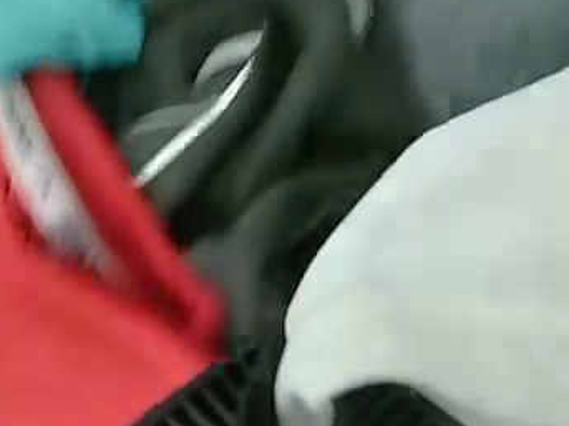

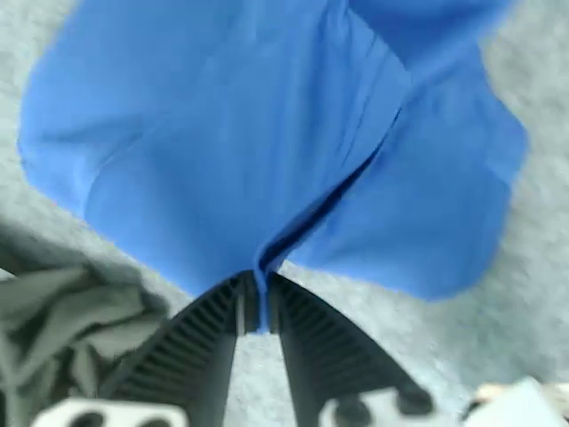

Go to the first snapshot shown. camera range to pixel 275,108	221 mm.
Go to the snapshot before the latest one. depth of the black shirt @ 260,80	220 mm.
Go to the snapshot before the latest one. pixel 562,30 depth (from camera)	232 mm.
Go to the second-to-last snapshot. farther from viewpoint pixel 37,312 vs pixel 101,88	Pixel 101,88.
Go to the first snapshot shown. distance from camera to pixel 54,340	199 mm.
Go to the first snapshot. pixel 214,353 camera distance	201 mm.
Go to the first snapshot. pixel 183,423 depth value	110 mm.
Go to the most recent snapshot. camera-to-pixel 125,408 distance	73 mm.
